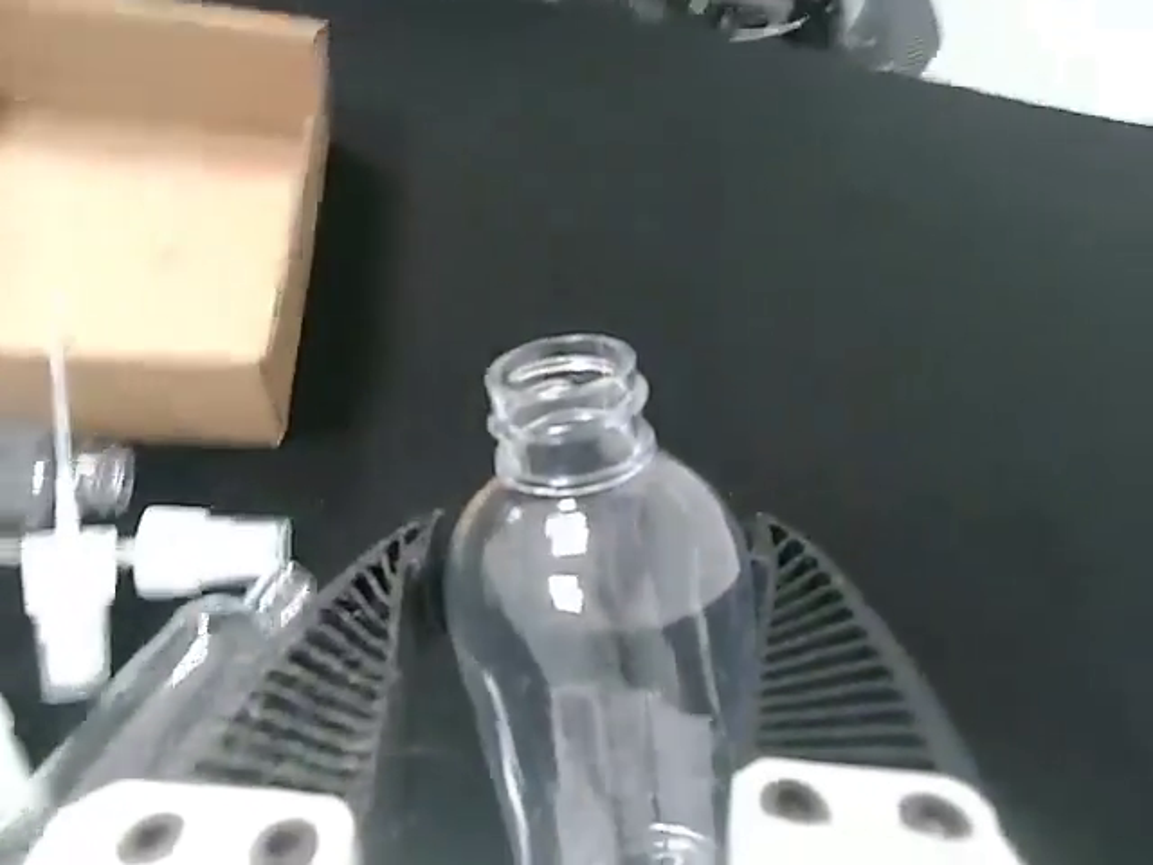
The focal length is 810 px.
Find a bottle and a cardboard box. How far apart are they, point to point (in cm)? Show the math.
Bottle: at (599, 584), depth ≈ 11.0 cm
Cardboard box: at (166, 125), depth ≈ 34.8 cm
Gap across the image ≈ 22.8 cm
Depth gap = 34.8 - 11.0 = 23.8 cm
Straight-line distance = √(gap across the image² + depth gap²) = √(22.8² + 23.8²) = 33.0 cm
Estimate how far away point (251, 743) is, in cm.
8.7
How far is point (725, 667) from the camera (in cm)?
11.3
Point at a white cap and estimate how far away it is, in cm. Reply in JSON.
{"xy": [190, 550], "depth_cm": 25.2}
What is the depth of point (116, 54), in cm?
32.2
